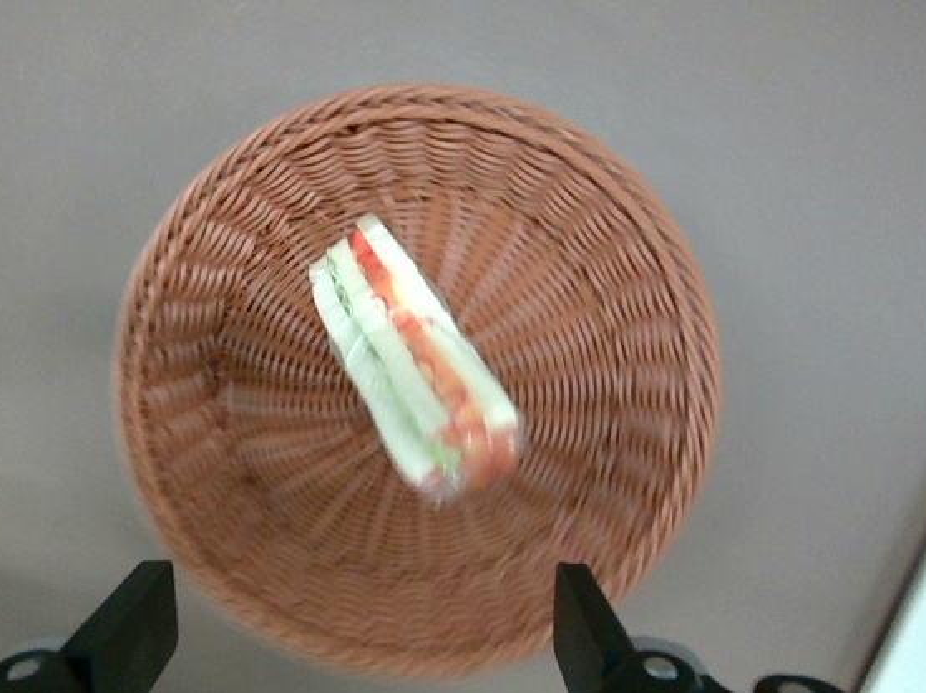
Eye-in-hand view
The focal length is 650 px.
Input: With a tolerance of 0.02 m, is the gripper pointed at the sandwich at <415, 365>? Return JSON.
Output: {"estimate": false}
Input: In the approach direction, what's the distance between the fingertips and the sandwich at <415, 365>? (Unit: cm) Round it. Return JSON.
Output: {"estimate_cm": 10}
